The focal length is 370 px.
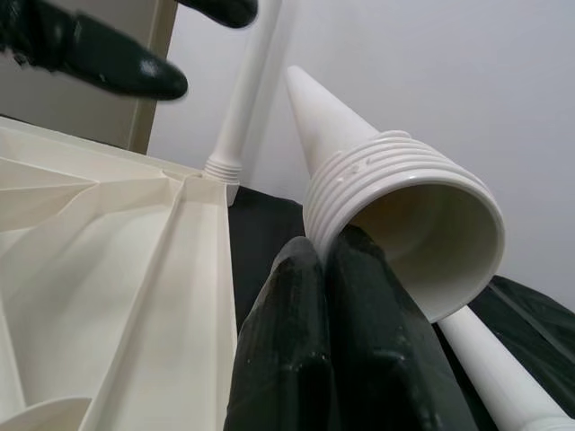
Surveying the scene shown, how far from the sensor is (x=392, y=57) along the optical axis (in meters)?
0.507

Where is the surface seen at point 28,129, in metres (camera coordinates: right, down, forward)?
(-0.293, -0.092, 0.407)

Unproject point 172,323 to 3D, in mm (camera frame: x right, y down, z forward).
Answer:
(-62, 61, 195)

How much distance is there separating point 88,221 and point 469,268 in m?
0.297

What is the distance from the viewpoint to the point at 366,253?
0.072 metres

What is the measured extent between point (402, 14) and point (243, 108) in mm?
259

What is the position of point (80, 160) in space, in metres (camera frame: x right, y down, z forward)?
(-0.235, -0.058, 0.408)

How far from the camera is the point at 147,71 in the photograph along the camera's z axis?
0.154 m

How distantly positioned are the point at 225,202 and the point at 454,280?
0.341 metres

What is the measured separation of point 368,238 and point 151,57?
130 millimetres

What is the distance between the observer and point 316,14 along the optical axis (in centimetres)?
51.3

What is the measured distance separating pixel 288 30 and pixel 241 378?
0.544 metres

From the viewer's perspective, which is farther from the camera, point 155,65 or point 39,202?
point 39,202

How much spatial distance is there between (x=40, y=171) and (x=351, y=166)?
0.326 meters

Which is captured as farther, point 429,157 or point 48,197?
point 48,197

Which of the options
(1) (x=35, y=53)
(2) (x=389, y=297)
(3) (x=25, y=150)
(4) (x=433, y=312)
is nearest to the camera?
(2) (x=389, y=297)

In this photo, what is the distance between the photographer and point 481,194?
0.250 feet

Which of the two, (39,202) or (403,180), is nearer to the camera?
(403,180)

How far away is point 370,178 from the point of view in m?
0.080

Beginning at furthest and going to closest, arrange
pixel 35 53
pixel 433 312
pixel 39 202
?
pixel 39 202 → pixel 35 53 → pixel 433 312

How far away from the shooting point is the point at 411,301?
0.064 metres

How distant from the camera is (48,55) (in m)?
0.139

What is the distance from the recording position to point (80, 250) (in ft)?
0.816
